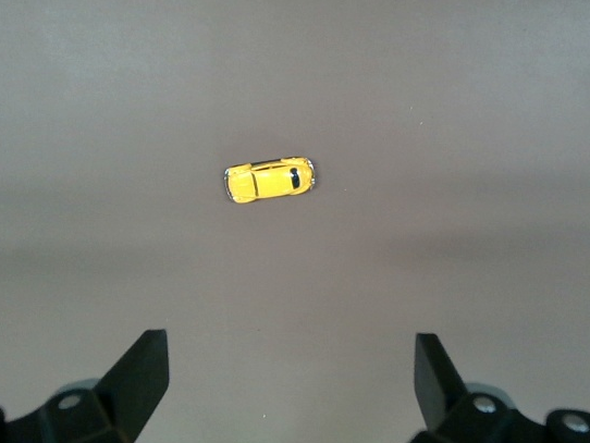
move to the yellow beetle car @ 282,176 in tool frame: 0.03 metres to the left, 0.03 metres up, 0.35 metres forward.
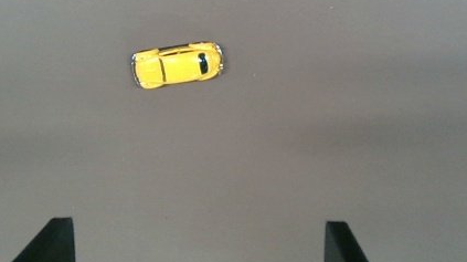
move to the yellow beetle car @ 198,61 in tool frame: 0.03 metres to the left, 0.04 metres up, 0.35 metres forward.
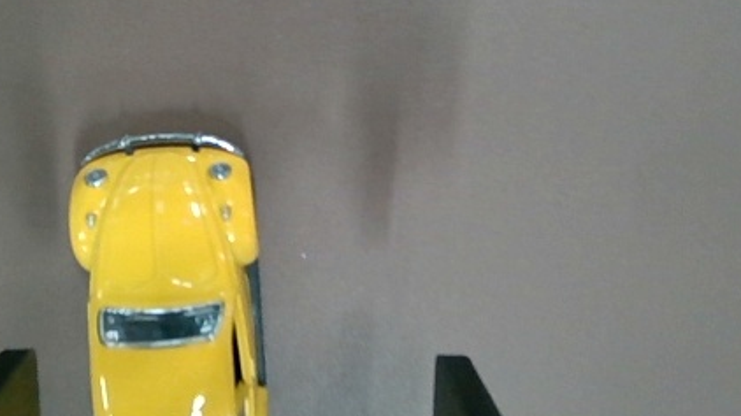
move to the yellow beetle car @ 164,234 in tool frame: 0.02 metres to the left, 0.03 metres up, 0.00 metres back.
